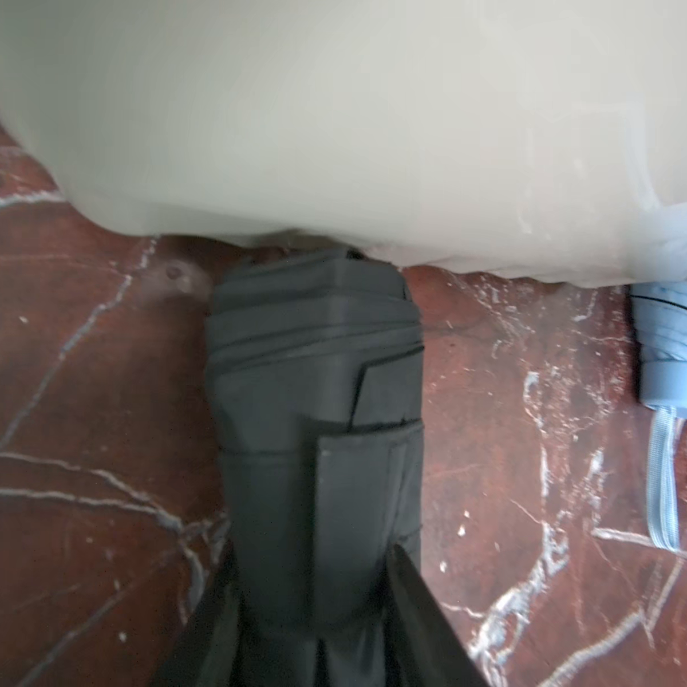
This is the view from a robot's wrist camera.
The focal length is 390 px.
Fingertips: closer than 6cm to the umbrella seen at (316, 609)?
Yes.
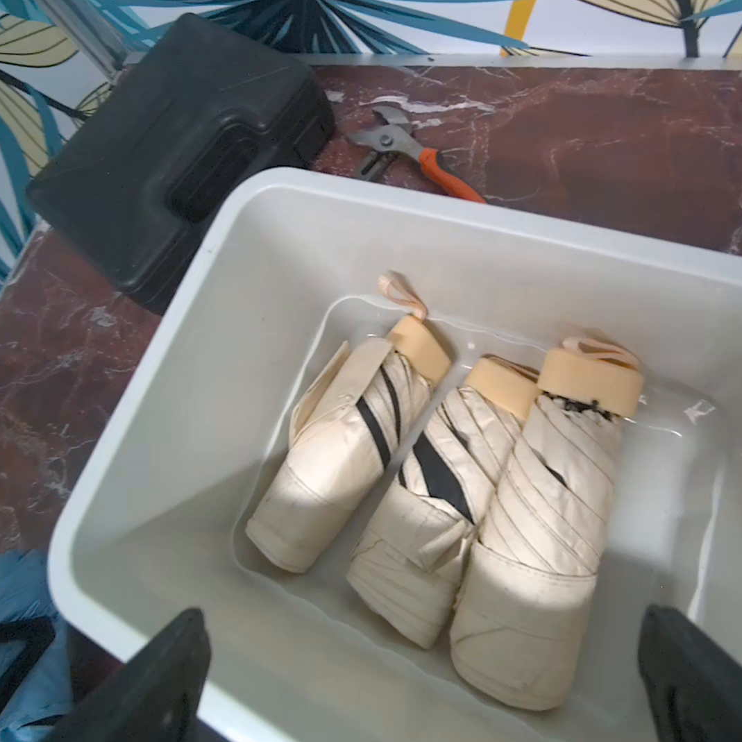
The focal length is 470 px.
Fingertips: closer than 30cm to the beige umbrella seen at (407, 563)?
Yes.
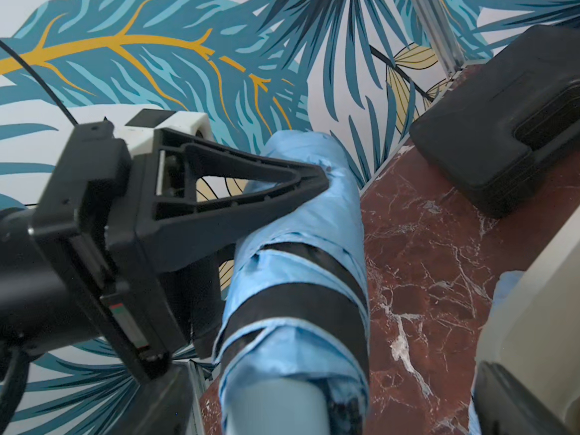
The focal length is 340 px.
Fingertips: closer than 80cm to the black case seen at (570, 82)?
Yes.
